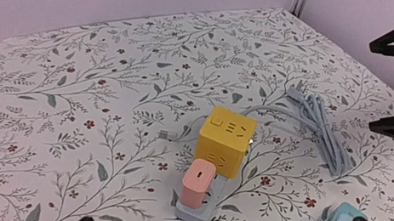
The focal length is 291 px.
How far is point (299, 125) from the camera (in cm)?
51.1
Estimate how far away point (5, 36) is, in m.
0.529
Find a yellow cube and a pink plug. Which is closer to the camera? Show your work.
Yellow cube: pixel (225, 138), depth ≈ 33.6 cm
Pink plug: pixel (200, 185), depth ≈ 29.7 cm
Compare the depths: 29.7 < 33.6
Answer: pink plug
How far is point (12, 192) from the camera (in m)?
0.293
